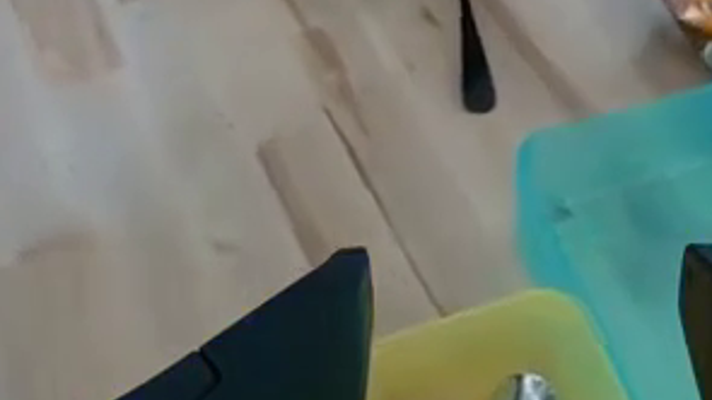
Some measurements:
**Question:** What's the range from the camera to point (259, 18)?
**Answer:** 47.1 cm

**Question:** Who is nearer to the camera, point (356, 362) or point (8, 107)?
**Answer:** Point (356, 362)

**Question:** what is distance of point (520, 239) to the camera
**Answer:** 38.9 cm

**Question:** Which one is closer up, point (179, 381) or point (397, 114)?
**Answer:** Point (179, 381)

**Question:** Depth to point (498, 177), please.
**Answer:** 41.1 cm

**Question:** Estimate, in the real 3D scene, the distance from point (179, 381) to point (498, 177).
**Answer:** 35.3 cm

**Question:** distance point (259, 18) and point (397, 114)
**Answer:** 10.6 cm

